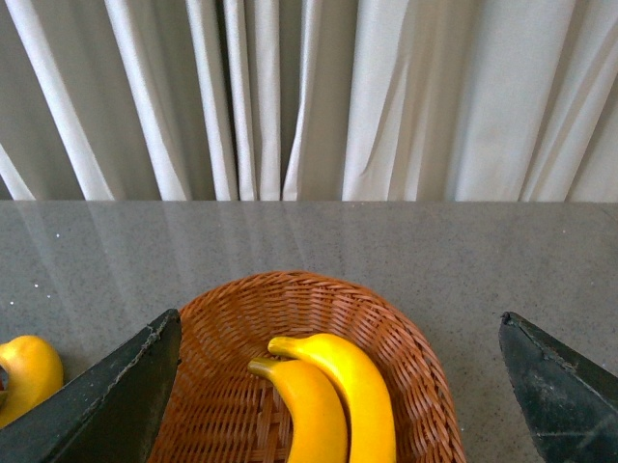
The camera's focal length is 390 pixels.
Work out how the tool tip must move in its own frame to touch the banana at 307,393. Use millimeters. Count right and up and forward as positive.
-10, -176, +114

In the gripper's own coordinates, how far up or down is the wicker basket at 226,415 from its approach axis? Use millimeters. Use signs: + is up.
-213

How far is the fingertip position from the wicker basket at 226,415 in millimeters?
256

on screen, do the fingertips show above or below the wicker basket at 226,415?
above

